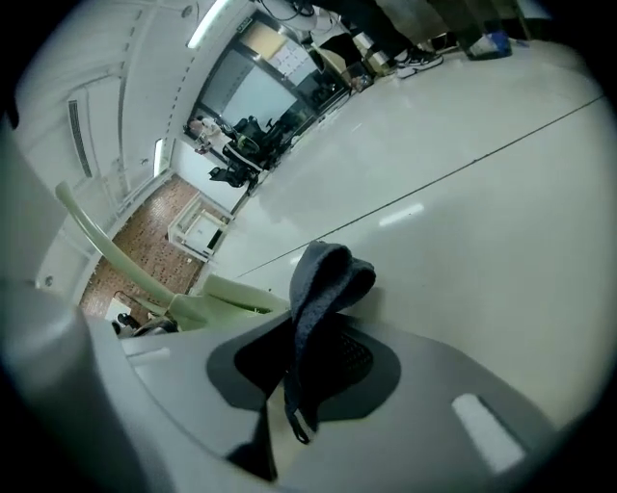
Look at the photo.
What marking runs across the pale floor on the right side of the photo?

Line

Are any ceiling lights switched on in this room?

Yes, they are on.

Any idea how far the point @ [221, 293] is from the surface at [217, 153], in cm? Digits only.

461

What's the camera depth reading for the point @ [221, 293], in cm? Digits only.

13

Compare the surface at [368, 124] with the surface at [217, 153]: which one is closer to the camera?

surface at [368, 124]

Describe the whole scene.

A tilted fisheye view shows a bright indoor room with a pale, glossy floor and white walls. A dark, soft-looking item hangs over a grey surface in the foreground, next to a curved pale green object. People and assorted equipment can be seen in the background.

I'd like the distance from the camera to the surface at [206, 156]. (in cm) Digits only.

307

